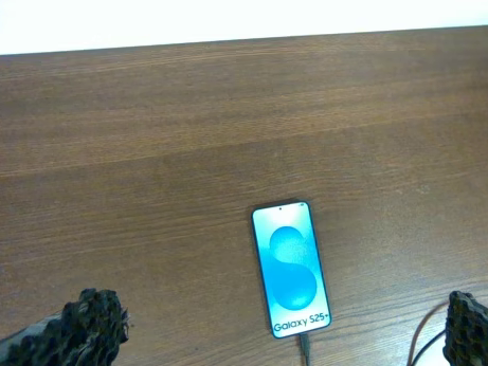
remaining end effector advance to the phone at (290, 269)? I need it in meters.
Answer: 0.27
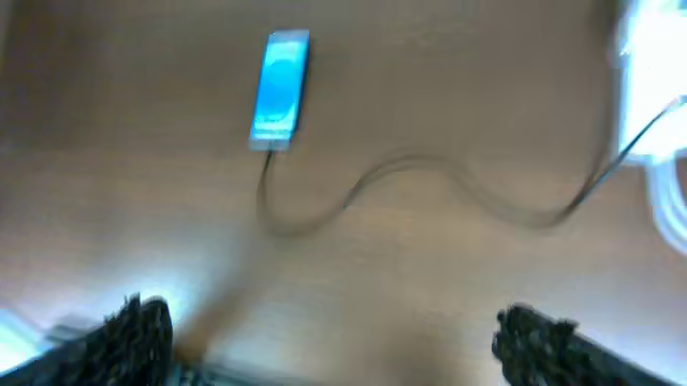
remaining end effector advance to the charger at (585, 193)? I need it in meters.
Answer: 0.28
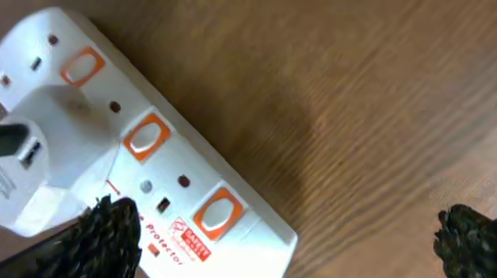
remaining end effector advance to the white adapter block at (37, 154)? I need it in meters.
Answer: 0.05
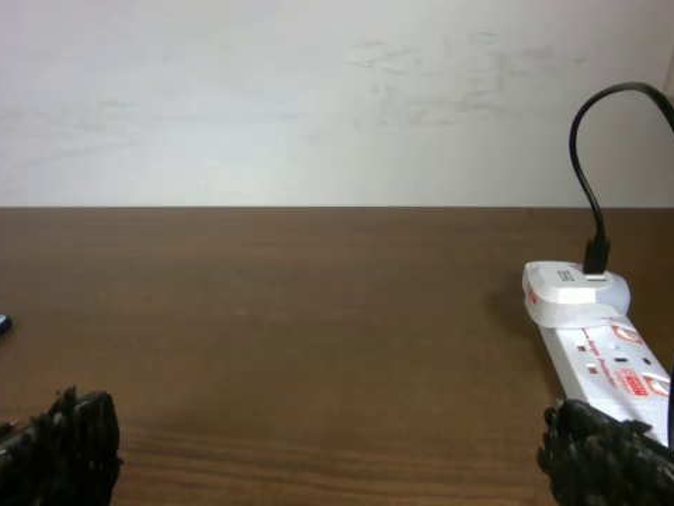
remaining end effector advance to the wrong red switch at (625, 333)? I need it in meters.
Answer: 0.21
